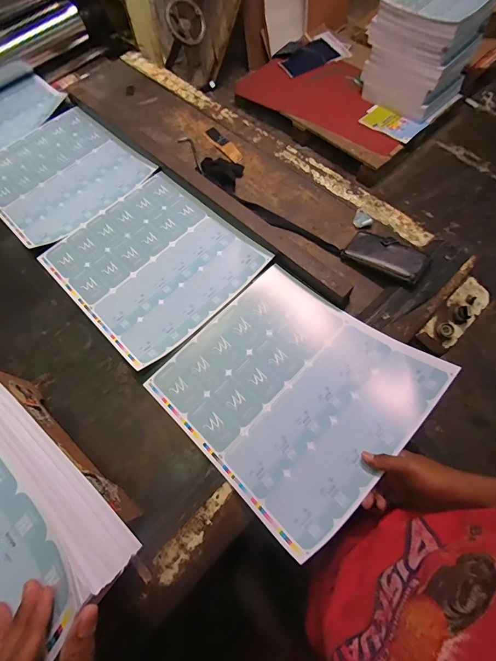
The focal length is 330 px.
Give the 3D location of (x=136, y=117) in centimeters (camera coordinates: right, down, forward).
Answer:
(-31.2, -59.3, 92.1)

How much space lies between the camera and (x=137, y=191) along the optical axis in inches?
31.58

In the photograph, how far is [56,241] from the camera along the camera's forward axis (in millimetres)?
757

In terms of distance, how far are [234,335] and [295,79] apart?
83.18 inches

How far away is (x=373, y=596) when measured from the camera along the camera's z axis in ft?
1.282

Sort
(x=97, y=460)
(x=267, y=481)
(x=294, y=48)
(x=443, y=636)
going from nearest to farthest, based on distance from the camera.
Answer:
(x=443, y=636) → (x=267, y=481) → (x=97, y=460) → (x=294, y=48)

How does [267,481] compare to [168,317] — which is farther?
[168,317]

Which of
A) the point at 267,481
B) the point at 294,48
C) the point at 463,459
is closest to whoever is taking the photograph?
the point at 267,481

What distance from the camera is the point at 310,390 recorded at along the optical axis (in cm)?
56.3

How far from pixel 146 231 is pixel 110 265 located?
4.51 inches

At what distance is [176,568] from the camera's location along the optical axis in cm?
48.5

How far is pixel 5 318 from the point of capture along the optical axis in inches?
27.08

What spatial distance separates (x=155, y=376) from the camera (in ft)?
2.023

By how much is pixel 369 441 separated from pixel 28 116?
1210 millimetres

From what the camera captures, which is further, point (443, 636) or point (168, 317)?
point (168, 317)

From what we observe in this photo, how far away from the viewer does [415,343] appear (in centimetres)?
60.6

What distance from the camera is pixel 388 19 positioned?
154.7 cm

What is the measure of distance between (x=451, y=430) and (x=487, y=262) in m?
0.857

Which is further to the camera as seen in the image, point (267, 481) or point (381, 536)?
point (267, 481)

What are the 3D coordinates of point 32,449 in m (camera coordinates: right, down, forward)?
(-0.258, 0.142, 0.395)

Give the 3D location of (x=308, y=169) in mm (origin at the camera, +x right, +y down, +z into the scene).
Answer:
(148, -394, 810)

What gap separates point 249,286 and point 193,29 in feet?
3.079

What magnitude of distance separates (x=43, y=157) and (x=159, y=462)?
859mm
